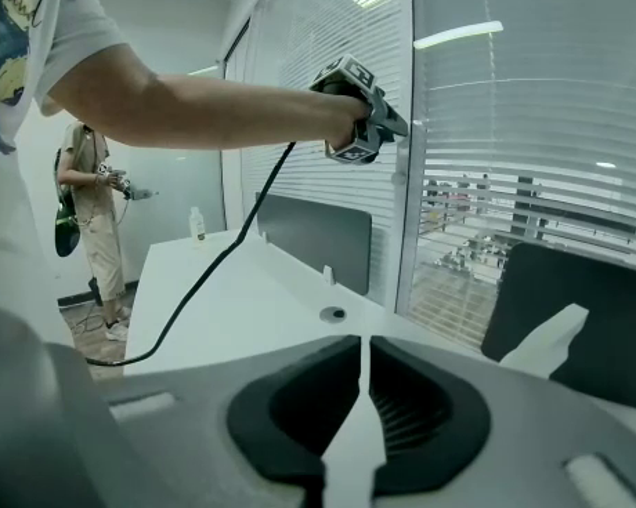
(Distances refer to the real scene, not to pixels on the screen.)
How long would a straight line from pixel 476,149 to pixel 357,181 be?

Just about 12.0 inches.

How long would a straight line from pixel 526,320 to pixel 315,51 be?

Just about 38.0 inches.

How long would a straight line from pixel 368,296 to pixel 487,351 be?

Just about 12.6 inches.

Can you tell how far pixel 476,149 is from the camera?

It's roughly 10.6 inches from the lens.

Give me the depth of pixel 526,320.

Roughly 9.1 inches.

